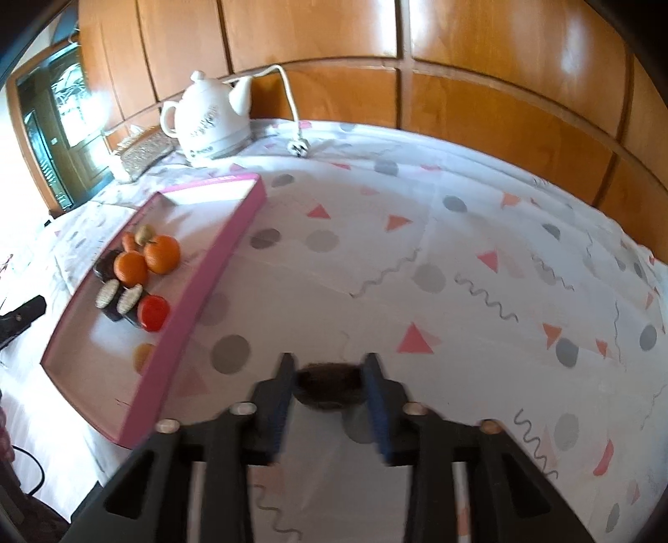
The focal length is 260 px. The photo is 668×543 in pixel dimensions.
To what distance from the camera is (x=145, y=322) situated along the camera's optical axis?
0.539 feet

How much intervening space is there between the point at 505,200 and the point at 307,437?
1.029ft

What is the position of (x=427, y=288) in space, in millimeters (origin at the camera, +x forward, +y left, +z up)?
(199, -81, 2)

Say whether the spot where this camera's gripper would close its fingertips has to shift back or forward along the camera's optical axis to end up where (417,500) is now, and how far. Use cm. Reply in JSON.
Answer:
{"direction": "back", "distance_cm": 8.7}

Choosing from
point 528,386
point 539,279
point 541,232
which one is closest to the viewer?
point 528,386

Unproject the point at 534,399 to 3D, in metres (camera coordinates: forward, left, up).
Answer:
(0.130, -0.151, -0.080)

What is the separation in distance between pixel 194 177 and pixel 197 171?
0.03m

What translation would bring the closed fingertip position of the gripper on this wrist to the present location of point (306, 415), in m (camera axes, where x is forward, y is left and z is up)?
(0.013, 0.014, -0.039)

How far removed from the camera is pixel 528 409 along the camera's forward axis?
0.418ft

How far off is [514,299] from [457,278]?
2.33 inches

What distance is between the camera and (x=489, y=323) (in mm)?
173

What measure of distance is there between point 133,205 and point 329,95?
417 millimetres

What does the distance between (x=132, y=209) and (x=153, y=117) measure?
0.58 metres

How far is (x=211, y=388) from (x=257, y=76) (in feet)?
1.85

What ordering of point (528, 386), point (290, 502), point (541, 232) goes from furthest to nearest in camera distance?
point (541, 232)
point (528, 386)
point (290, 502)

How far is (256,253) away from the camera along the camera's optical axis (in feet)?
0.76

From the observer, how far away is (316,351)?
170mm

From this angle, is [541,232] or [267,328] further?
[541,232]

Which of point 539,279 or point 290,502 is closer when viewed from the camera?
point 290,502

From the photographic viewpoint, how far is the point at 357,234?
0.24 meters

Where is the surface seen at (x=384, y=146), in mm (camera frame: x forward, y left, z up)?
(354, -90, 228)

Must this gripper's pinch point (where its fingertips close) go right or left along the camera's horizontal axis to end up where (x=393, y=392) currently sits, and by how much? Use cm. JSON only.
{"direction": "right", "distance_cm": 2.3}

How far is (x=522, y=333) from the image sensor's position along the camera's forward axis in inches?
6.46

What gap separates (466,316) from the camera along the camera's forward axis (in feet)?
0.59

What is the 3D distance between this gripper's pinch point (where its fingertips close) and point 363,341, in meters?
0.05

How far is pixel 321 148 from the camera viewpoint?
38.5 centimetres

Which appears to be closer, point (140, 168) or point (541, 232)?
point (541, 232)
